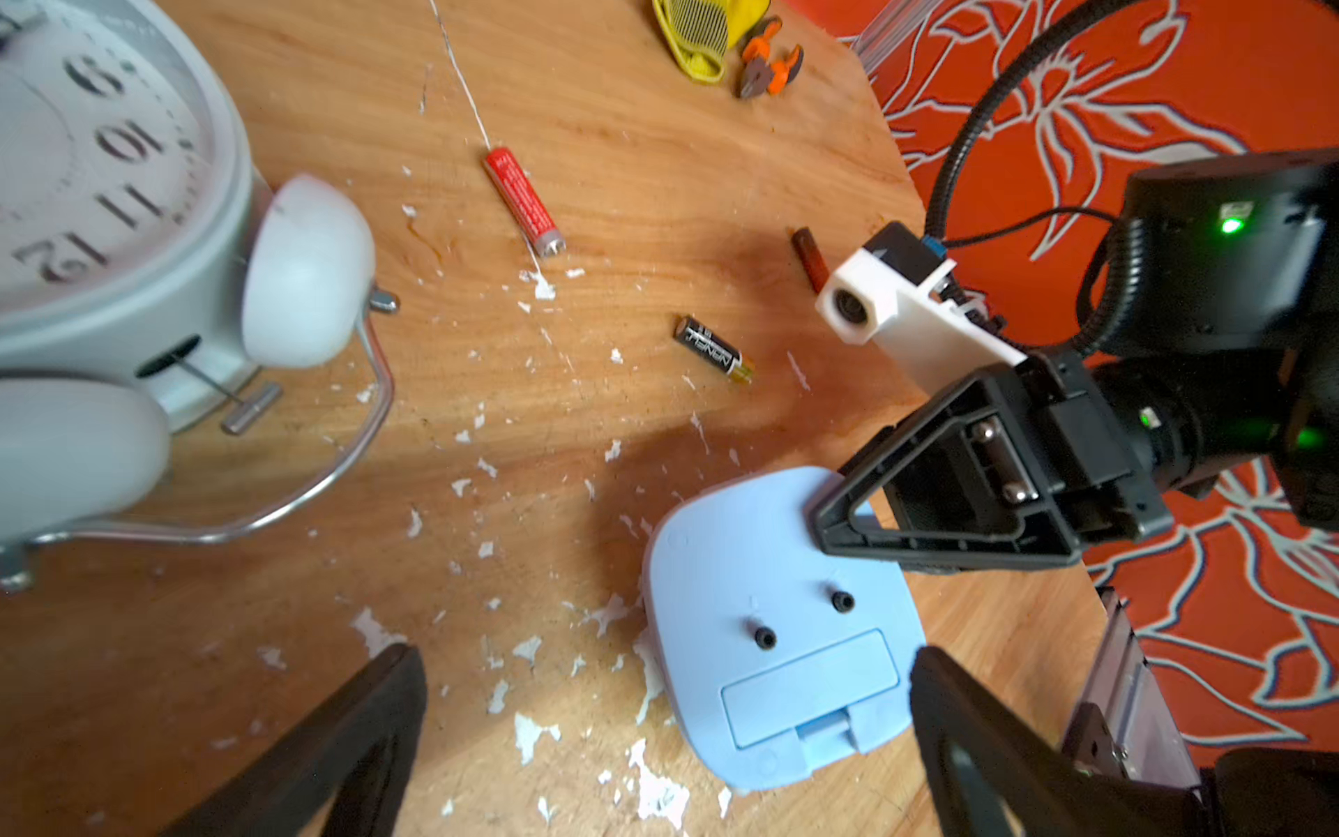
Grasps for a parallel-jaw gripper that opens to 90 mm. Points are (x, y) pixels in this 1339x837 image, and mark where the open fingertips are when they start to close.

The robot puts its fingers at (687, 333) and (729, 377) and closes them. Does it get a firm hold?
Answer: No

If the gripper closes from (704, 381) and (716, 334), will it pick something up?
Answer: Yes

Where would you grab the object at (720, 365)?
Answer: [[706, 392], [720, 329]]

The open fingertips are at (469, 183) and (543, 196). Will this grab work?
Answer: Yes

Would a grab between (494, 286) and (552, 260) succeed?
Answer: No

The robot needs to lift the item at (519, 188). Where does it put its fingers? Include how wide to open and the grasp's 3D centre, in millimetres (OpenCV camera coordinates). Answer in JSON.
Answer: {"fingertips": [[489, 219], [547, 203]], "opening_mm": 34, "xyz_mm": [-73, -84, 216]}

